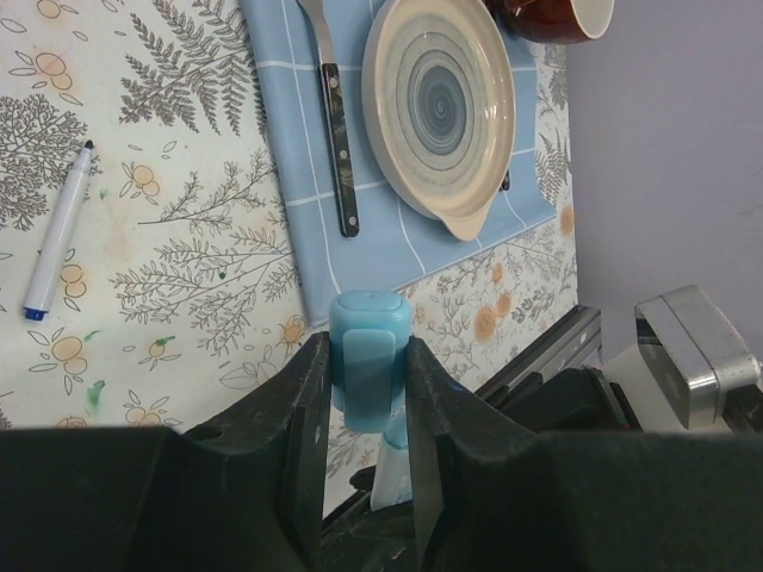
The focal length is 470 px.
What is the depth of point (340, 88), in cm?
30.9
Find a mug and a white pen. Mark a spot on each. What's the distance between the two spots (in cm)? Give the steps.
Mug: pixel (539, 20), depth ≈ 41.4 cm
White pen: pixel (43, 285), depth ≈ 21.2 cm
Gap across the image ≈ 38.3 cm
Depth gap = 41.4 - 21.2 = 20.2 cm
Straight-line distance = √(gap across the image² + depth gap²) = √(38.3² + 20.2²) = 43.3 cm
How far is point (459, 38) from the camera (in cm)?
39.3
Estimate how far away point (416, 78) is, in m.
0.36
